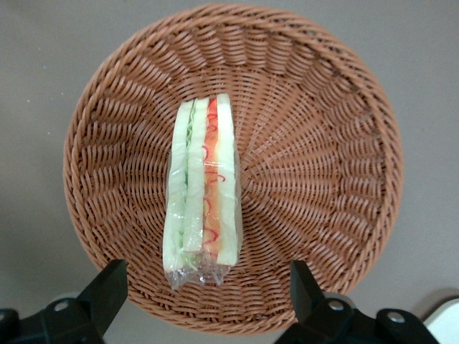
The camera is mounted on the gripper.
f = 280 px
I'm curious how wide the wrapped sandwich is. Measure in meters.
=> 0.052 metres
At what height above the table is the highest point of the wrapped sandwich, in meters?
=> 0.129 metres
